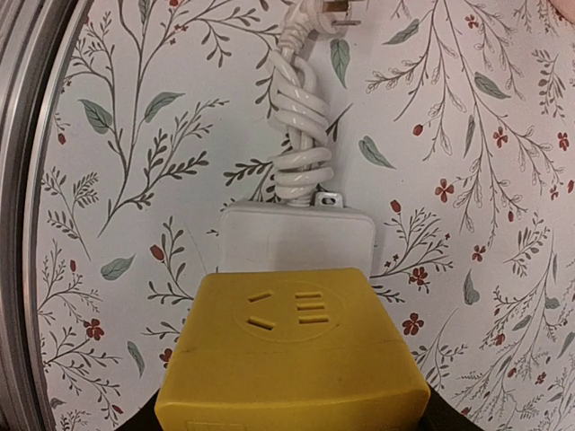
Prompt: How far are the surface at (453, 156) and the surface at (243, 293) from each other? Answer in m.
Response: I'd say 0.159 metres.

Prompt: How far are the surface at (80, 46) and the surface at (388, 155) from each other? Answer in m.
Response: I'd say 0.219 metres.

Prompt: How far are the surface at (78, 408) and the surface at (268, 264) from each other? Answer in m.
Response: I'd say 0.238 metres.

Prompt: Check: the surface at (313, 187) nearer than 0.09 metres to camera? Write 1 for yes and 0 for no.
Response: 0

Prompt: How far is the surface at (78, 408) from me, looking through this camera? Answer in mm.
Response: Maybe 192 millimetres.

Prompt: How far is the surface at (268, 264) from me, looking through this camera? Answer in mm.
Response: Somewhere near 150 millimetres.

